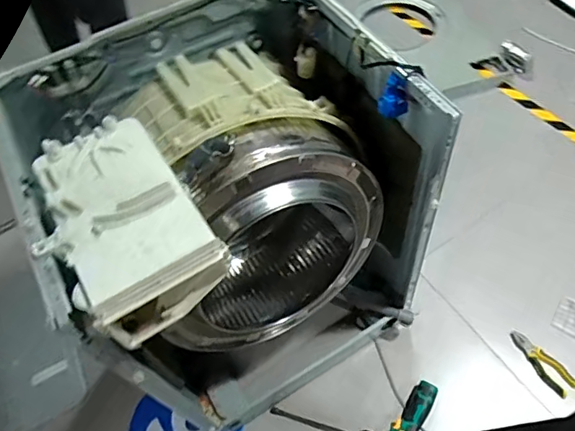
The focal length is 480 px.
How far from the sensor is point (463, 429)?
1.145 m

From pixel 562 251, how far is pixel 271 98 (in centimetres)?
107.1

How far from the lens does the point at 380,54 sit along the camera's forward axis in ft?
2.489

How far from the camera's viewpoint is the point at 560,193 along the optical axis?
1.475 metres

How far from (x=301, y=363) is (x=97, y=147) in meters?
0.799

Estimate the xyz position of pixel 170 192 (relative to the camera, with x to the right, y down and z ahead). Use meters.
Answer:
(-0.154, -0.031, 0.643)

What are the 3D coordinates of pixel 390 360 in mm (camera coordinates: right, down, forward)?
(274, 387, 1257)

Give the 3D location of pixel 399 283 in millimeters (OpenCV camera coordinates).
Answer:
(292, 176, 1222)

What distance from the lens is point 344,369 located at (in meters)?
1.250

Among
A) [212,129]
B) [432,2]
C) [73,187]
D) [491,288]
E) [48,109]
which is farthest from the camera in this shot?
[432,2]

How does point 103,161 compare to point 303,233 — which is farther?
point 303,233

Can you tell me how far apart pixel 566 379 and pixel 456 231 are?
1.627 feet

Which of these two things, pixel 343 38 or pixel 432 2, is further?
pixel 432 2

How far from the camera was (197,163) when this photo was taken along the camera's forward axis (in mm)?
692

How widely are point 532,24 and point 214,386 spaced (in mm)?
1803

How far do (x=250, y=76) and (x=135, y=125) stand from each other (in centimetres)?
22.8

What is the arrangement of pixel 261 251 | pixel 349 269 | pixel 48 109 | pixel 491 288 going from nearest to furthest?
pixel 48 109, pixel 349 269, pixel 261 251, pixel 491 288

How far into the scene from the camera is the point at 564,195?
1.475 m

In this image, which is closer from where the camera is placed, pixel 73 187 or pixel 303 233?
pixel 73 187

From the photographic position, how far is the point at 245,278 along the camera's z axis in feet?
3.802

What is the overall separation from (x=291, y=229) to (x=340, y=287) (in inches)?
7.43

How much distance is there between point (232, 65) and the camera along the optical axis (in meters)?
0.887

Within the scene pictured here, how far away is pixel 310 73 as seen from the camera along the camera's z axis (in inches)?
37.60
